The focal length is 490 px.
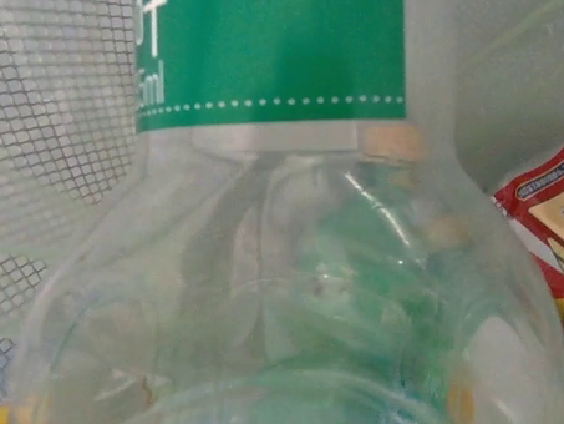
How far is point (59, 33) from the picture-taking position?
0.120m

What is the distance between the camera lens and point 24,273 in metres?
0.128

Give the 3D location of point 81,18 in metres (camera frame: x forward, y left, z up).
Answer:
(0.121, 0.050, 0.048)

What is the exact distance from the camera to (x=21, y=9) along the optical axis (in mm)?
113

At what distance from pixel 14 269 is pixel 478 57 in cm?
17.0

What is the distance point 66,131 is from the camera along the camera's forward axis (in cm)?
13.0

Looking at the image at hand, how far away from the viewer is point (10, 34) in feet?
0.372

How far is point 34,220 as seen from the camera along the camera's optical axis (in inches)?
5.05

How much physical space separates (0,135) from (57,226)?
28 mm

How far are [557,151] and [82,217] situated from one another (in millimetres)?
188

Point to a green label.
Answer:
(282, 29)

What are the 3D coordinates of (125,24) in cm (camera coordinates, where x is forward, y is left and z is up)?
(12.7, 4.1, 4.9)

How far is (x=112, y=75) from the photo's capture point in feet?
0.435

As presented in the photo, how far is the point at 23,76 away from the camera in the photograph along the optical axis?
118mm
